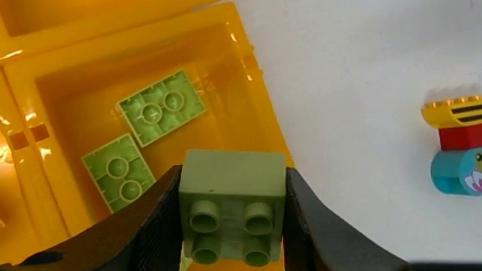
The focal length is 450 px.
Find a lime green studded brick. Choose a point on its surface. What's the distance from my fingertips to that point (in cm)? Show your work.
Where the fingertips would meet: pixel (234, 174), depth: about 14.9 cm
Lime green studded brick: pixel (168, 104), depth: about 28.4 cm
Ahead = object depth - fingertip depth = 28.4 - 14.9 = 13.5 cm
Right of the fingertips: about -4.7 cm
Down from the fingertips: about -2.9 cm
Distance = sqrt(ahead^2 + right^2 + down^2) = sqrt(13.5^2 + (-4.7)^2 + (-2.9)^2) = 14.6 cm
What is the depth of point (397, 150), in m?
0.369
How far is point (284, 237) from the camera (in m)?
0.136
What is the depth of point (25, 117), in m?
0.200
